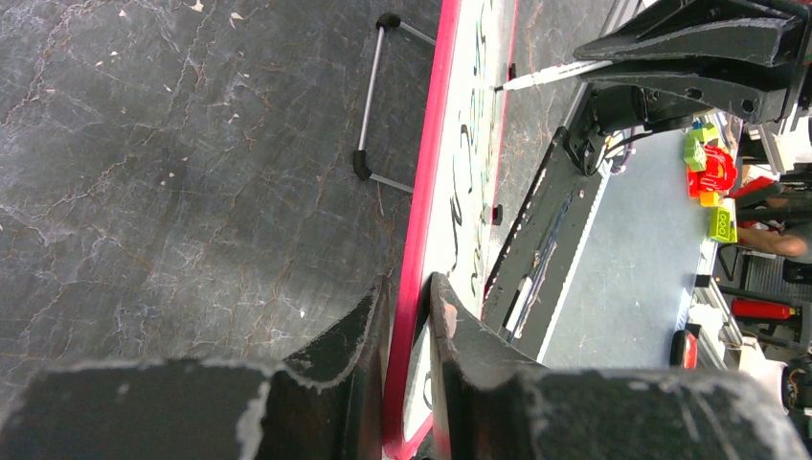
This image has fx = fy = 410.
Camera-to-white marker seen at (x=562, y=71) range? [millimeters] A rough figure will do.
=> 294 millimetres
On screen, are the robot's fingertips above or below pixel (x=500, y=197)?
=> below
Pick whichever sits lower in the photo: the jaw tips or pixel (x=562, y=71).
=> the jaw tips
